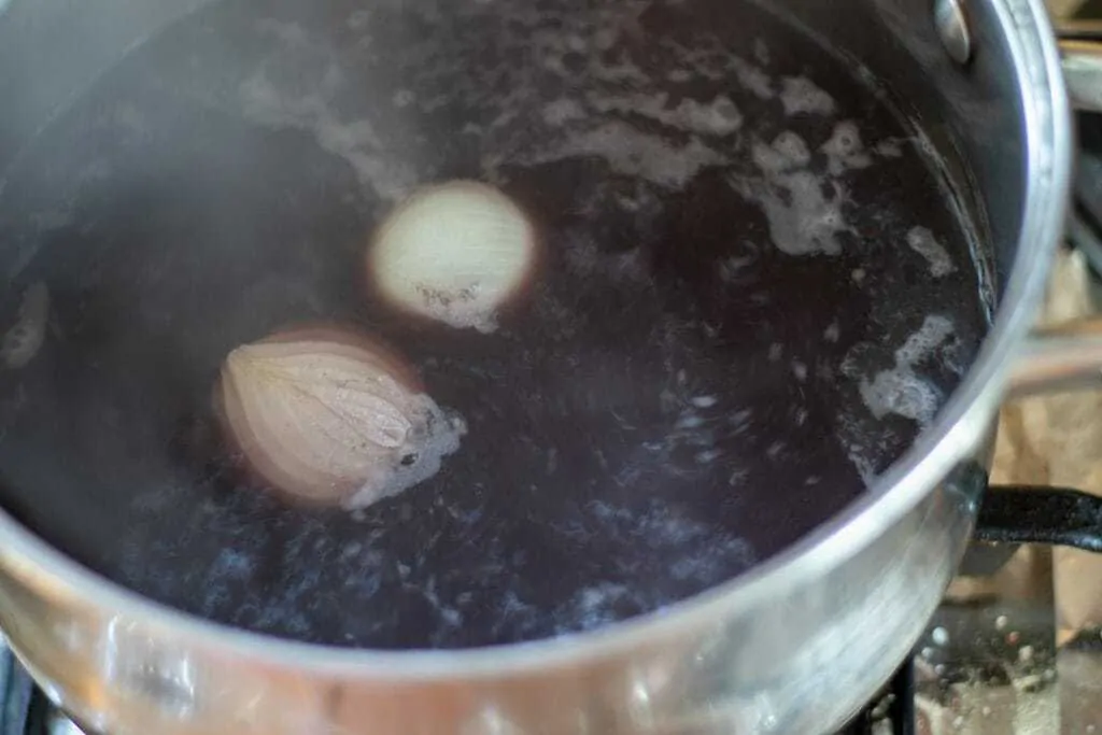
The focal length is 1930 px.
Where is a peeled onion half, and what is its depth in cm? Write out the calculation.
Pixel: (334, 418)
Opposite edges: (220, 382), (451, 453)
Size in pixels = √((451 - 220)² + (453 - 382)²) = 242 px
Physical size ≈ 7.0 cm
Distance = focal length · physical size / size in pixels = 1930 · 7.0 / 242 = 55.8 cm
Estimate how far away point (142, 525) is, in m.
0.540
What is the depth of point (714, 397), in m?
0.565
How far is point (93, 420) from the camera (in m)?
0.561
